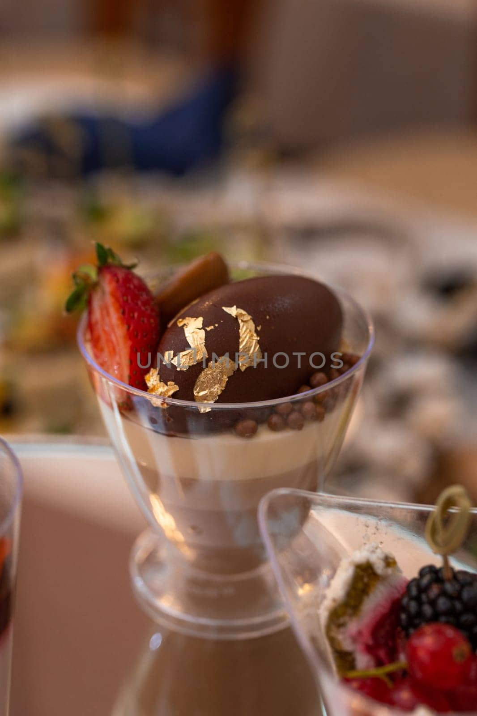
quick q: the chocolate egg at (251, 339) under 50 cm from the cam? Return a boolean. true
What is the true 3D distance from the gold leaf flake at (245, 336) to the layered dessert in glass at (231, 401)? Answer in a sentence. The gold leaf flake at (245, 336) and the layered dessert in glass at (231, 401) are 1.5 cm apart.
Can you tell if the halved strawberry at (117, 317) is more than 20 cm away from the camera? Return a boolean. true
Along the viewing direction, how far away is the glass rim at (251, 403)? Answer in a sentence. The glass rim at (251, 403) has a depth from the camera of 25.2 cm.
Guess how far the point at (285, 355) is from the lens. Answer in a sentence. The estimated depth of the point at (285, 355) from the camera is 26.8 cm.
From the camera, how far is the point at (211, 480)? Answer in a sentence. Seen from the camera, the point at (211, 480) lies at a depth of 26.3 cm.
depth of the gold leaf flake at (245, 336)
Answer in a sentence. In camera coordinates, the gold leaf flake at (245, 336) has a depth of 26.6 cm.
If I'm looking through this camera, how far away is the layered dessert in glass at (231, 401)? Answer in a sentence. The layered dessert in glass at (231, 401) appears at a camera distance of 26.2 cm.
